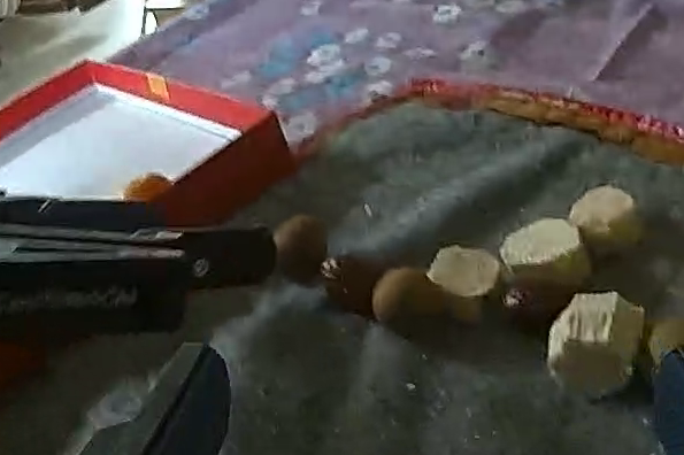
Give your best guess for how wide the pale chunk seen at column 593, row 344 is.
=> 0.026 m
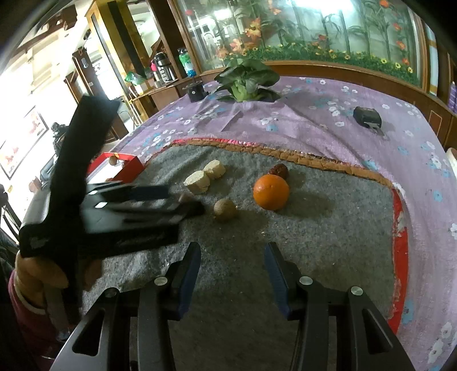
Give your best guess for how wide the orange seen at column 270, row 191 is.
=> 0.033 m
